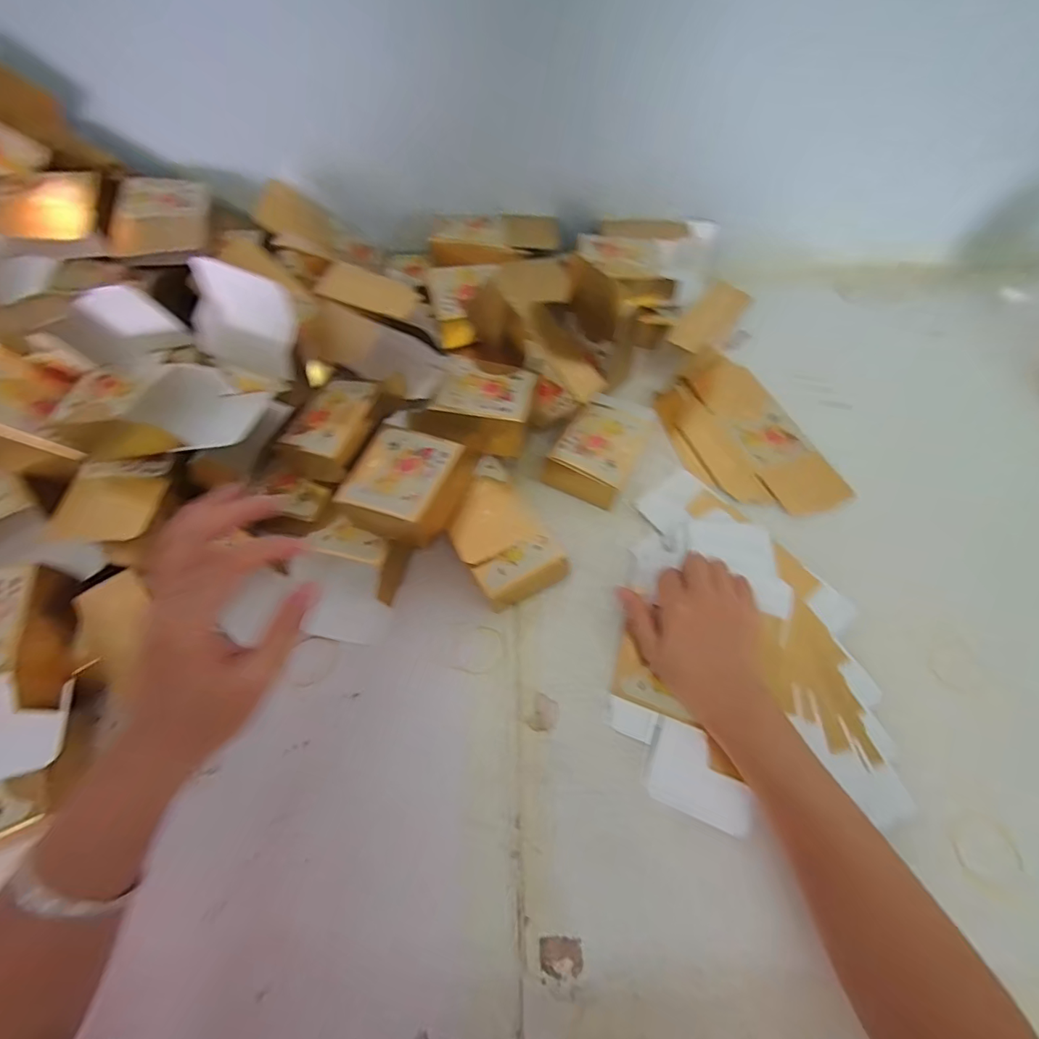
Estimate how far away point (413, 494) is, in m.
0.383
